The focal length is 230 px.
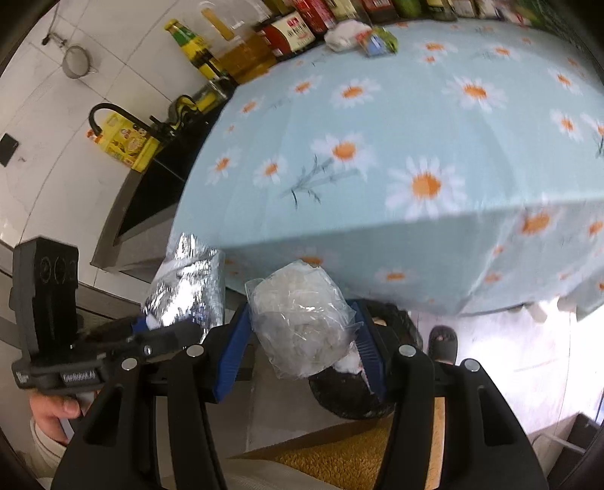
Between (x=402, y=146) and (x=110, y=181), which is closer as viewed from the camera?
(x=402, y=146)

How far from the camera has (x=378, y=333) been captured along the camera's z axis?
0.294 feet

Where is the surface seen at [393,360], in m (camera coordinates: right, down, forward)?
(0.034, 0.040, 0.072)

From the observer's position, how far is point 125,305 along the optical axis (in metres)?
0.587

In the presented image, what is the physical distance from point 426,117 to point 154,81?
76.3 centimetres

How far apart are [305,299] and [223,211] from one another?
0.549 feet

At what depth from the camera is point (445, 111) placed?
0.141 meters

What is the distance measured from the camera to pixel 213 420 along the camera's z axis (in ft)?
2.638

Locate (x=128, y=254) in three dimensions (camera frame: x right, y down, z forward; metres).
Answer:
(-0.351, 0.009, 0.384)

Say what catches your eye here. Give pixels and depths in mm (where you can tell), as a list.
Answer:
- dark sink [158,181]: 641 mm
- white crumpled wad [343,34]
- small colourful packet [377,41]
- bench [415,124]: 152 mm

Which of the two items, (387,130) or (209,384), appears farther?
(387,130)

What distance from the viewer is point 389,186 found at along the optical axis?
0.478 feet

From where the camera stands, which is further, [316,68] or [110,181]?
[110,181]

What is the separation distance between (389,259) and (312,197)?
8.7 centimetres

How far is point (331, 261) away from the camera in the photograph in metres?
0.216

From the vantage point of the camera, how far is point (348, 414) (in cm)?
36.3

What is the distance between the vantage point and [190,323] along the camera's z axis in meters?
0.136

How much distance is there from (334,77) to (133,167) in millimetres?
695
